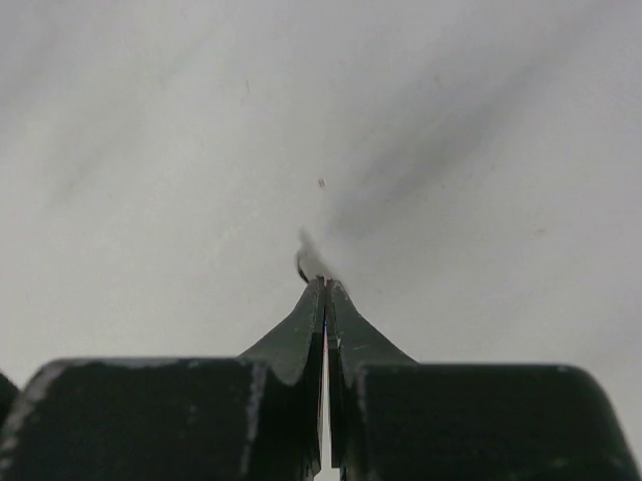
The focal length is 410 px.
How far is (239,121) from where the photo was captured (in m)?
0.240

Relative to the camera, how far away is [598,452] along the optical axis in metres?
0.029

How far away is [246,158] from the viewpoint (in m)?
0.243

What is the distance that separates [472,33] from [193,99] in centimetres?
16.4

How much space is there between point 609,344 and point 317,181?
0.207 metres

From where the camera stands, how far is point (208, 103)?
9.41 inches

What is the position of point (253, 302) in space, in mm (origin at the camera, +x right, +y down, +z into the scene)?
(-42, 39, 257)

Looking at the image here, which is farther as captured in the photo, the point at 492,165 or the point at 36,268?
the point at 36,268

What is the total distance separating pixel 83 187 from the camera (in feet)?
0.826

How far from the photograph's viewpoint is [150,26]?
23.5 cm

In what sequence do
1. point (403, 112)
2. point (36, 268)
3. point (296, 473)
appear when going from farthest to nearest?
point (36, 268) → point (403, 112) → point (296, 473)

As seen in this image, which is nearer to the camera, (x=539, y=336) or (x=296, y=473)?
(x=296, y=473)

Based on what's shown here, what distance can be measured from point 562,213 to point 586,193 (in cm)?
1.7

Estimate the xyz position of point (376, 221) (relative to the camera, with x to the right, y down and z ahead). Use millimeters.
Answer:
(33, -11, 244)

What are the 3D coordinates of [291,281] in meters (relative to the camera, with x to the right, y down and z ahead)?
(-0.018, 0.025, 0.253)

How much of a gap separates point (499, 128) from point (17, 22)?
28.7 cm

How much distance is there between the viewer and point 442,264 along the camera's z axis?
246 millimetres

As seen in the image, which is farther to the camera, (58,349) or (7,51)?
(58,349)

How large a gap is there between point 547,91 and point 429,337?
16.0 centimetres

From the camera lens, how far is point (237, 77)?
236 millimetres

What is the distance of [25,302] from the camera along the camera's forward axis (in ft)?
0.876

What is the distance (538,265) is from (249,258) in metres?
0.176

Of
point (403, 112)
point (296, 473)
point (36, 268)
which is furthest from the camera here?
point (36, 268)
